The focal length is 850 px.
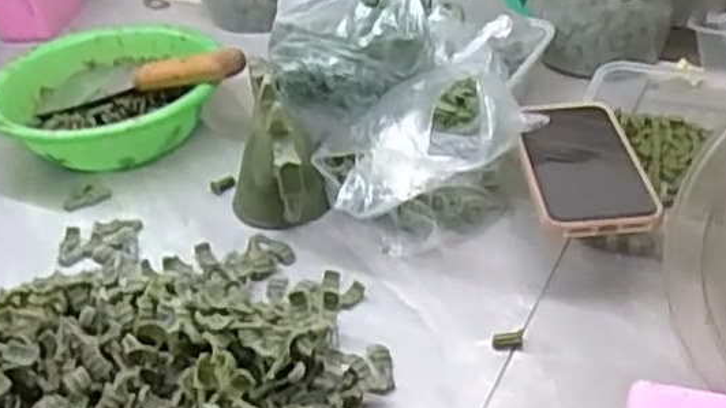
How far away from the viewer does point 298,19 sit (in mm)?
687

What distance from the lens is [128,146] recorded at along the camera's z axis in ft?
2.34

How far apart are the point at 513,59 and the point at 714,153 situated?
1.230 feet

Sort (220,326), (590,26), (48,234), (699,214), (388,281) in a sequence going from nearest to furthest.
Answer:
(699,214)
(220,326)
(388,281)
(48,234)
(590,26)

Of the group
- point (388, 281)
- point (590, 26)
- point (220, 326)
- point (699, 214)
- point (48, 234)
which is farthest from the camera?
point (590, 26)

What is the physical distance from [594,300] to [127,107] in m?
0.44

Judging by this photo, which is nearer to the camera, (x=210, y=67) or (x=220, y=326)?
(x=220, y=326)

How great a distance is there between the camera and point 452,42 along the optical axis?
2.255 ft

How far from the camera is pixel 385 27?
0.64 m

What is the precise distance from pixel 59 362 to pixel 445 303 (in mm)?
244

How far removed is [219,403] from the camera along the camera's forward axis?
478mm

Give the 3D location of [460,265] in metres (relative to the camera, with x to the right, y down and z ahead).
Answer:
(0.070, 0.044, 0.613)

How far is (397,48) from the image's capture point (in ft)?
2.15

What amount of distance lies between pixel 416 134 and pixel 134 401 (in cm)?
24.6

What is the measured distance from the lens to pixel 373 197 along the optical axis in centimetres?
58.7

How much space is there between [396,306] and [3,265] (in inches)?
12.33

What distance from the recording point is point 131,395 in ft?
1.64

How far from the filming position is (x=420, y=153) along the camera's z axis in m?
0.57

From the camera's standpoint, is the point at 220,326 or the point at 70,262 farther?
the point at 70,262

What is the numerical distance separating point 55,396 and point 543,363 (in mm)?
290

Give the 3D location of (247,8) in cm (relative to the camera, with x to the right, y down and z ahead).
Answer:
(-12.5, -21.3, 93.7)

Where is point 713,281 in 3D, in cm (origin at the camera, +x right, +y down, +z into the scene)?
(18.4, 4.1, 44.1)
